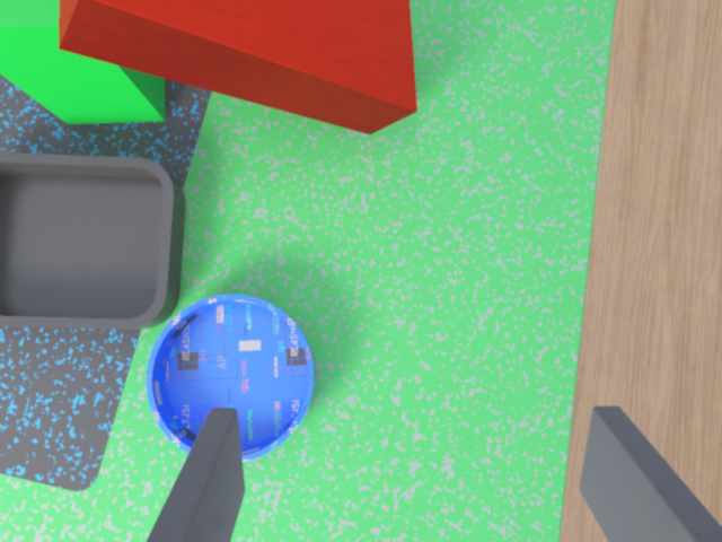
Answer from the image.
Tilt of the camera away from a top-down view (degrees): 7 deg
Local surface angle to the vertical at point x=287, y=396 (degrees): 90 deg
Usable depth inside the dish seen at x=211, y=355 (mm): 17 millimeters
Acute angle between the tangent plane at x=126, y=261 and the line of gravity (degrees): 90 deg
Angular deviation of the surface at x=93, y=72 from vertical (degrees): 0 deg
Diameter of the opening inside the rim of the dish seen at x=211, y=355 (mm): 83 millimeters
